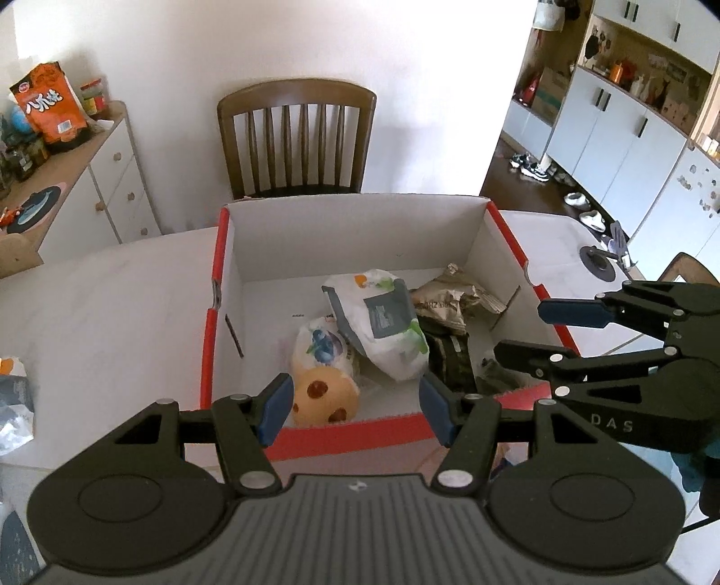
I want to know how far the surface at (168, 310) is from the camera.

33.8 cm from the camera.

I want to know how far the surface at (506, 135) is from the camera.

250.0 cm from the camera.

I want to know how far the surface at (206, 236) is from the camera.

41.3 cm from the camera.

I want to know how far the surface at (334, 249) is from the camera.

35.6 cm from the camera.

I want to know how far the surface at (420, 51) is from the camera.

80.5 cm from the camera.

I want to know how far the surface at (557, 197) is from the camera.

209.8 cm from the camera.

